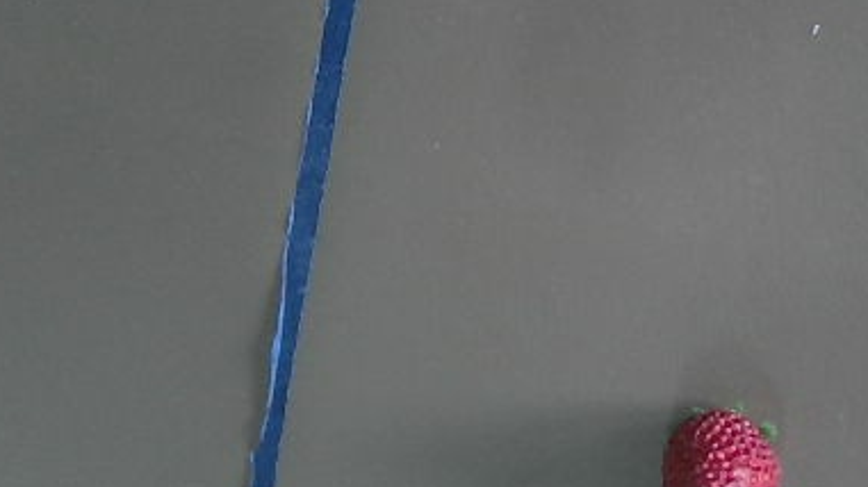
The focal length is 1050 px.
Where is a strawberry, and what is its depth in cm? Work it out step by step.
Location: (721, 467)
Edges: (664, 472), (780, 472)
Span in pixels = 780 - 664 = 116 px
Real span ≈ 3.0 cm
Depth = focal length * real span / span in pixels = 1050 * 3.0 / 116 = 27.2 cm
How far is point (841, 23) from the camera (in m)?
0.285
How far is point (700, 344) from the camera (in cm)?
29.5
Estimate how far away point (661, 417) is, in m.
0.298
